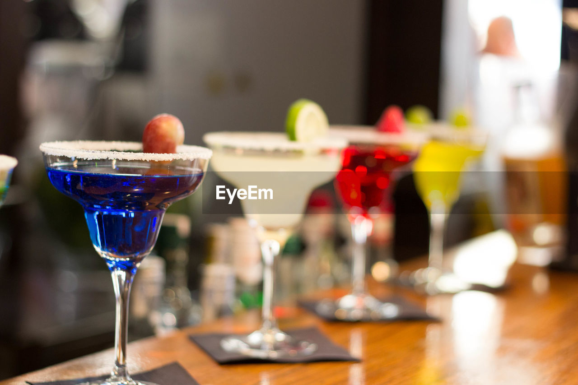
| object width the lime slice garnish seen at (305, 121) (cm) | 3.3 |
| physically larger of the glass foot seen at (268, 344), the blurred glassware seen at (272, 213) | blurred glassware |
